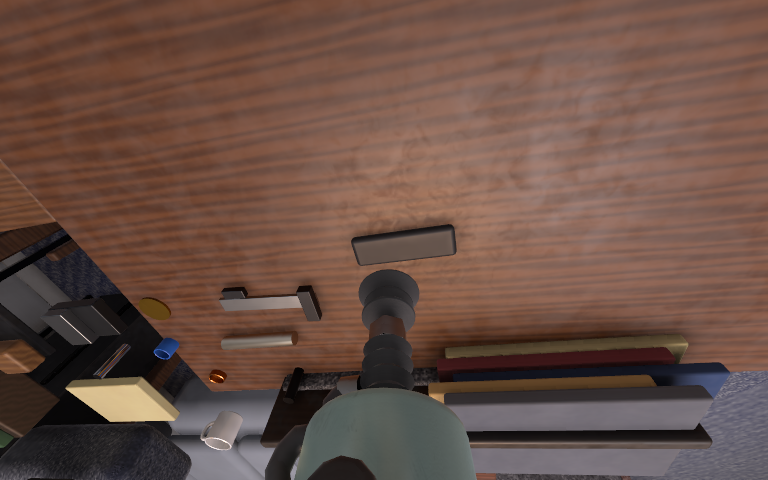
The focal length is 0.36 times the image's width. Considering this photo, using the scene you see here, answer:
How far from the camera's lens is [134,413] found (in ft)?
3.102

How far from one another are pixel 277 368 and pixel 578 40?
34.61 inches

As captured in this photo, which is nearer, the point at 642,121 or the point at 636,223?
the point at 642,121

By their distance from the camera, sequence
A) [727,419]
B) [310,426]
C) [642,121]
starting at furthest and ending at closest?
[727,419] → [642,121] → [310,426]

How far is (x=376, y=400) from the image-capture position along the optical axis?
6.3 cm

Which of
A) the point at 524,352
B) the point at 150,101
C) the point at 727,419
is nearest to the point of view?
the point at 150,101

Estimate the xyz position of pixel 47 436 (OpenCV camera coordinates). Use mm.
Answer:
(-1169, 682, 1041)

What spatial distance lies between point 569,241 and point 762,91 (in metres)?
0.273

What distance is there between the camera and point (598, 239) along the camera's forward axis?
495 millimetres

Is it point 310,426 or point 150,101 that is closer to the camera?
point 310,426

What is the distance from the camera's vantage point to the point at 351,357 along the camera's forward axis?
0.731 metres

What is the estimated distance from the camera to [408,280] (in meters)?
0.117

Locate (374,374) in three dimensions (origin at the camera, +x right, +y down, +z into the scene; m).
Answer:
(-0.003, 0.038, 0.084)

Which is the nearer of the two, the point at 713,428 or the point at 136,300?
the point at 136,300

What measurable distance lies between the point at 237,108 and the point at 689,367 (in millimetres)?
880

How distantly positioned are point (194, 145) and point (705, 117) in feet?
2.340

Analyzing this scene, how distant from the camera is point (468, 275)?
22.05 inches

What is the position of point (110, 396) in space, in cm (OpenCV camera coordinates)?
(-81.8, 46.8, 89.6)

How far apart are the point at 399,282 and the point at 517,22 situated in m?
0.387

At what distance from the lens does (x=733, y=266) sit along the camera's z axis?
50.0cm

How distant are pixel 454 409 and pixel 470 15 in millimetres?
618

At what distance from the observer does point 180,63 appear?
0.405 metres

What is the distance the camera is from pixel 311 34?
14.70 inches
